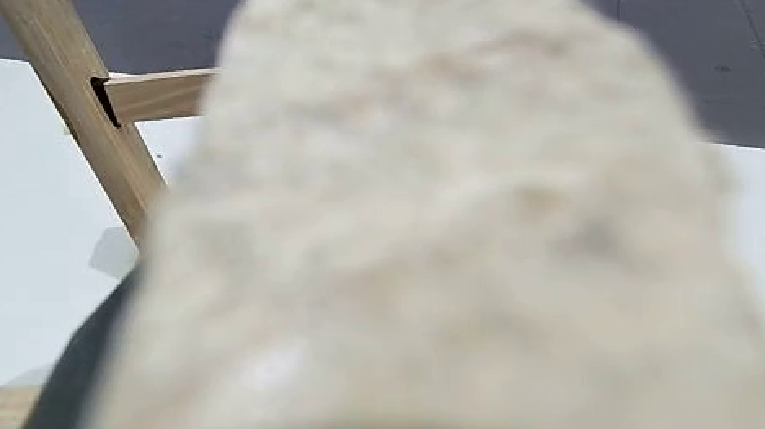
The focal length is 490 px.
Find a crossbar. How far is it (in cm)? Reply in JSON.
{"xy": [160, 93], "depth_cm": 22.5}
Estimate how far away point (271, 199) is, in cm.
6.9
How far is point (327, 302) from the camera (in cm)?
5.8
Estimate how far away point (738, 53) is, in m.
1.67
